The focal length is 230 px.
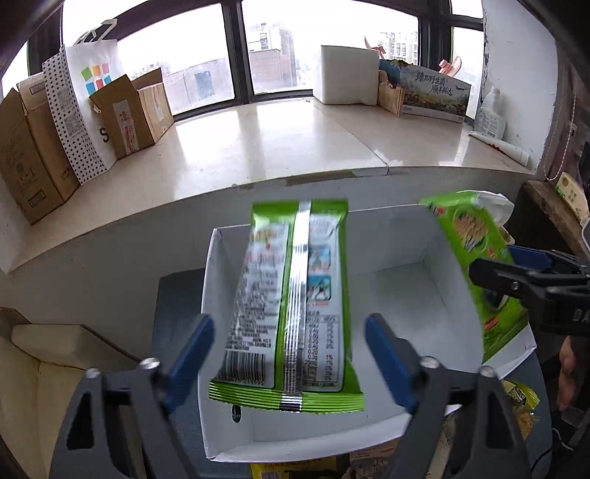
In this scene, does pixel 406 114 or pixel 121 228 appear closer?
pixel 121 228

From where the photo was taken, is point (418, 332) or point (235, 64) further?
point (235, 64)

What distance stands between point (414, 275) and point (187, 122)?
0.691 metres

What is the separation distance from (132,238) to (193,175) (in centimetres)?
12.8

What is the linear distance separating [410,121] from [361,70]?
19.5 centimetres

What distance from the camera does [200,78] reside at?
0.530 metres

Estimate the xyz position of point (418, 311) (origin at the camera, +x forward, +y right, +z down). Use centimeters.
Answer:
(25.9, 16.8, 7.4)

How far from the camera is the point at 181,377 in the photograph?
67mm

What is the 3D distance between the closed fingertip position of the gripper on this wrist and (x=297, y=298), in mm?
17

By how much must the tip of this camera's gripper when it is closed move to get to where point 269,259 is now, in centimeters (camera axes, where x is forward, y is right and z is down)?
(0.5, -1.3, -3.2)

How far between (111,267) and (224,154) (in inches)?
10.64

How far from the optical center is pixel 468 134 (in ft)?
1.357

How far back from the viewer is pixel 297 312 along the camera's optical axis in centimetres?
11.4

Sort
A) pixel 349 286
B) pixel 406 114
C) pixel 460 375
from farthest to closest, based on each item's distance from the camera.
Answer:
1. pixel 406 114
2. pixel 349 286
3. pixel 460 375

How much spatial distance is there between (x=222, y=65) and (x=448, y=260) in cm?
79.7

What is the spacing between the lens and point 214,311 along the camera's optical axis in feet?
0.604

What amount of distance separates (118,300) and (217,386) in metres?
0.417

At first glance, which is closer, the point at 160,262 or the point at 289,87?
the point at 160,262

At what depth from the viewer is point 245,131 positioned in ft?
1.293

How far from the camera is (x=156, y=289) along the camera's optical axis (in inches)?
14.06

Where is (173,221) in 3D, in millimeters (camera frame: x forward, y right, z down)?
(267, -154, -43)

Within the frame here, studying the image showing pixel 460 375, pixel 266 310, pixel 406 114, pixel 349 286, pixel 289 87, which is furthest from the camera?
pixel 289 87

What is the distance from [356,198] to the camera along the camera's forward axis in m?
0.296

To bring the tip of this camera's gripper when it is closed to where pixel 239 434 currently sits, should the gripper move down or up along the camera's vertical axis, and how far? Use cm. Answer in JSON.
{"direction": "down", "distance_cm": 12.8}

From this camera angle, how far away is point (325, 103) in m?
0.513

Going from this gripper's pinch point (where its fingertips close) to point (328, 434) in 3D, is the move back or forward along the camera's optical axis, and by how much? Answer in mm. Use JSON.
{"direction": "forward", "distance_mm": 48}

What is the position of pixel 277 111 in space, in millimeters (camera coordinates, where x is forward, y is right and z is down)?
(483, -34, -357)
